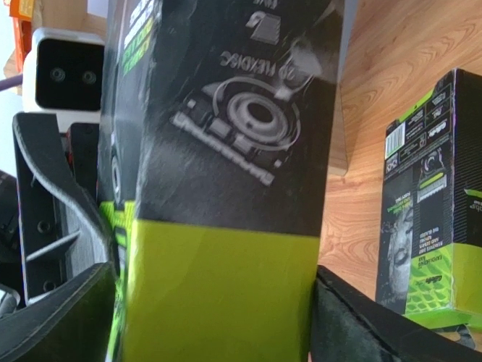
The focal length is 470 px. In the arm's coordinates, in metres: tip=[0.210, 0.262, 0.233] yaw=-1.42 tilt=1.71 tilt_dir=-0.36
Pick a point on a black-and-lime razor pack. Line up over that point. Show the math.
Black-and-lime razor pack: at (227, 182)
Going straight down, the gripper lands: right of the picture
Gap right in the picture ~ 0.037 m (as if seen from straight overhead; perspective puts the point's pixel left of the landing spot)
Gap up in the picture ~ -0.019 m
Picture right, in the arm's axes = (cos(yaw), sin(yaw)) = (cos(-1.42), sin(-1.42)) = (0.150, -0.989)
Picture up, in the arm's axes = (-sin(yaw), cos(yaw)) = (0.989, 0.150)
Move = gap right * picture right + gap up * picture up = 0.037 * (0.150, -0.989) + (-0.019) * (0.989, 0.150) = (-0.013, -0.039) m
Goal = tip + move = (0.210, 0.262) + (-0.013, -0.039) = (0.197, 0.223) m
Distance to move = sqrt((-0.013)**2 + (-0.039)**2) = 0.041 m
Lined up to begin with (within 0.02 m)? 0.041 >= 0.02, so no
